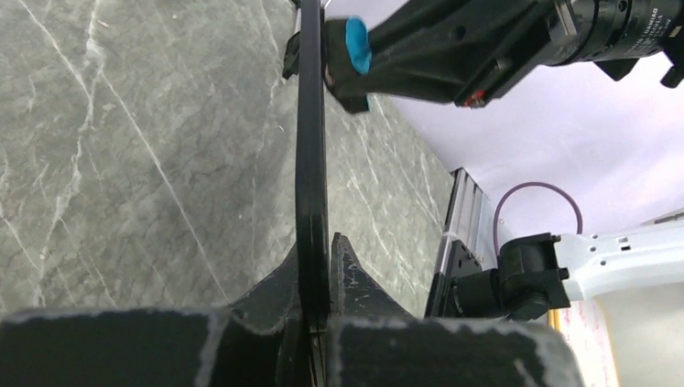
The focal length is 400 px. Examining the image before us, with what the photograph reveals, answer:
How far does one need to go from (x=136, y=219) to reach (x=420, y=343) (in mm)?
306

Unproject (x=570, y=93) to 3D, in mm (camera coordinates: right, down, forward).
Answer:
(358, -156, 610)

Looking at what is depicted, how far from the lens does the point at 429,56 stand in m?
0.229

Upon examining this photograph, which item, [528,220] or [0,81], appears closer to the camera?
[0,81]

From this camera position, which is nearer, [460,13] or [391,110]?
[460,13]

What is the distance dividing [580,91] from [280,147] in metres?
0.481

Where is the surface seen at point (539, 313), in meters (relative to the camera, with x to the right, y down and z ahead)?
(0.225, 0.136, 0.444)

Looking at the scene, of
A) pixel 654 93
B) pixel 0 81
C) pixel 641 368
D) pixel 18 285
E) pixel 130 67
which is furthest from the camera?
pixel 641 368

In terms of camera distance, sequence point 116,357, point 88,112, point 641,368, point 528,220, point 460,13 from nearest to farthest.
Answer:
point 116,357 < point 460,13 < point 88,112 < point 528,220 < point 641,368

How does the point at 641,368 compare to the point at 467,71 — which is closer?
the point at 467,71

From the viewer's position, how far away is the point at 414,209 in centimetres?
57.3

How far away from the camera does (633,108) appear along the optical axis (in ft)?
1.946

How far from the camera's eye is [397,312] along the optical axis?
0.078m

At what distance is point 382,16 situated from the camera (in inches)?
25.11

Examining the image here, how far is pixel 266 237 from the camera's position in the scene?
0.369 metres

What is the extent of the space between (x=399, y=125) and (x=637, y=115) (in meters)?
0.363

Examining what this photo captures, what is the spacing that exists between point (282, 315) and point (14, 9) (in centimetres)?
35.7

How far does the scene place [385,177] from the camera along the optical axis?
553 millimetres

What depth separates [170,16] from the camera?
0.399 m

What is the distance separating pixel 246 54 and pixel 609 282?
0.470 m

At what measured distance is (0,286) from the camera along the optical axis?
8.85 inches

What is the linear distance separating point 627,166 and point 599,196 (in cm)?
7.2

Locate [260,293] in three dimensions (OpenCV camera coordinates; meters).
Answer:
(-0.018, 0.022, 0.088)
